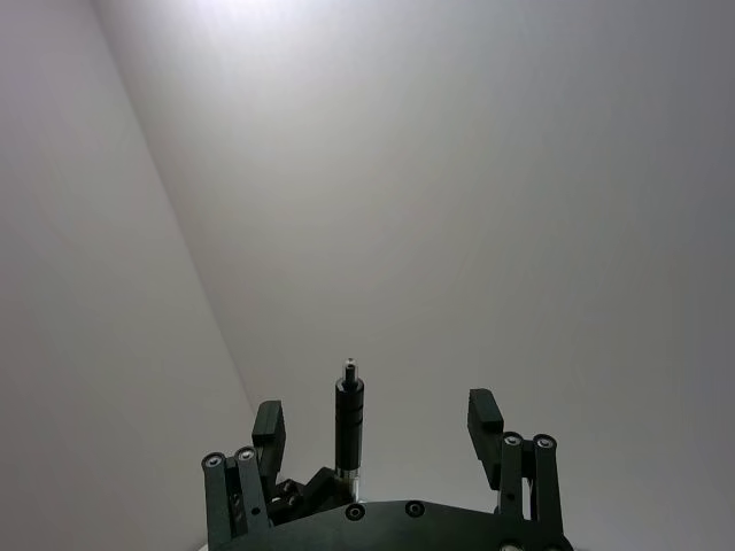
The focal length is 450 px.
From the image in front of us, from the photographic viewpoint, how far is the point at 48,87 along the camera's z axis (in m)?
0.68

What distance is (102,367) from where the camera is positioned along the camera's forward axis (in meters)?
0.67

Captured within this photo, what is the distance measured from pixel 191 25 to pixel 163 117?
7.26 inches

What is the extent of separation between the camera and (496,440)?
0.471 feet

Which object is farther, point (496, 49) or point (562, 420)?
point (562, 420)

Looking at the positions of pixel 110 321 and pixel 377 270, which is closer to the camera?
pixel 377 270

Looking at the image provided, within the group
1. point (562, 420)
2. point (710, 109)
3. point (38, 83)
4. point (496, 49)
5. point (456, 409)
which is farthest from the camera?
point (38, 83)

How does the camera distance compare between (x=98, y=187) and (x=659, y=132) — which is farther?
(x=98, y=187)

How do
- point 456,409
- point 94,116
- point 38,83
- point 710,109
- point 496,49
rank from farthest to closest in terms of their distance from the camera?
point 94,116 → point 38,83 → point 456,409 → point 496,49 → point 710,109

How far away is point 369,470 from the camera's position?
2.554 ft

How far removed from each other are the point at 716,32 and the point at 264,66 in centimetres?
49.6

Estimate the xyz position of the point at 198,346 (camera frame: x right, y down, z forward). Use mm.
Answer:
(-299, 126, 812)

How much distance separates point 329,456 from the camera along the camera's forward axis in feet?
2.76

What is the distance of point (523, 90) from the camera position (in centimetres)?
43.3

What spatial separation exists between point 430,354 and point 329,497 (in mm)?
422

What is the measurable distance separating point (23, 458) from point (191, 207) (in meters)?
0.47

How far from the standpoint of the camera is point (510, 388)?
1.816 ft

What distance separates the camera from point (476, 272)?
20.89 inches

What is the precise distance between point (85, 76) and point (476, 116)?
648mm

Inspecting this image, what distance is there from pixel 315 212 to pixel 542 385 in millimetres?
378

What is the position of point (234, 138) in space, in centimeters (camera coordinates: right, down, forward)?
(-20.2, -21.5, 70.3)

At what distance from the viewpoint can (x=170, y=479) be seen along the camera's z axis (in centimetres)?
72.5

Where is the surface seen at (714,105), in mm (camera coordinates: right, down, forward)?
(274, -134, 351)
